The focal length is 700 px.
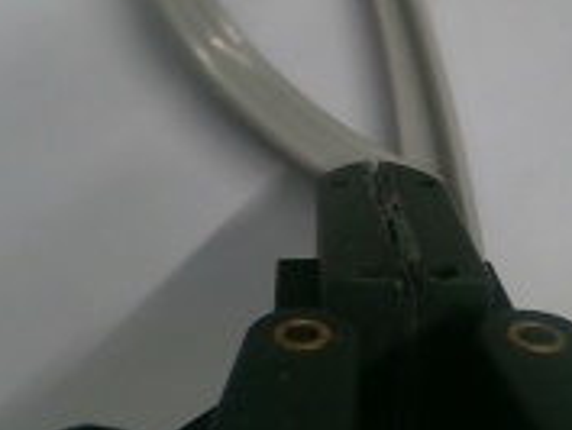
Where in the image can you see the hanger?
(195, 33)

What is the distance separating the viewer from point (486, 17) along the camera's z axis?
0.129 m

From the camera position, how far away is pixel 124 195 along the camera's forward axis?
97mm

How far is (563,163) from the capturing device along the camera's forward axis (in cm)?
12.2

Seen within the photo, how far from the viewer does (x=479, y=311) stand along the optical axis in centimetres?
7.4

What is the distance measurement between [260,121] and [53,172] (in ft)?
0.098

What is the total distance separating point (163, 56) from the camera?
103mm

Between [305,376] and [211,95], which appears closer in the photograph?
[305,376]

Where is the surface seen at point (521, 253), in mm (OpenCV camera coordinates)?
(38, 6, 111)

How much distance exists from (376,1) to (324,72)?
0.016m

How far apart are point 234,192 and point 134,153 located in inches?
0.59

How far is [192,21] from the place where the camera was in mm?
102

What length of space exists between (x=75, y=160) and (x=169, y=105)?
15mm

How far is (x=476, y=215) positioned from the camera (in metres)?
0.102

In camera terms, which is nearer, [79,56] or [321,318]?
[321,318]

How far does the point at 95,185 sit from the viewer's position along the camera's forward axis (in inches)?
3.80

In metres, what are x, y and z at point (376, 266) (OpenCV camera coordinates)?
(0.010, 0.006, 0.075)

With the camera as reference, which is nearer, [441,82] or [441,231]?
[441,231]
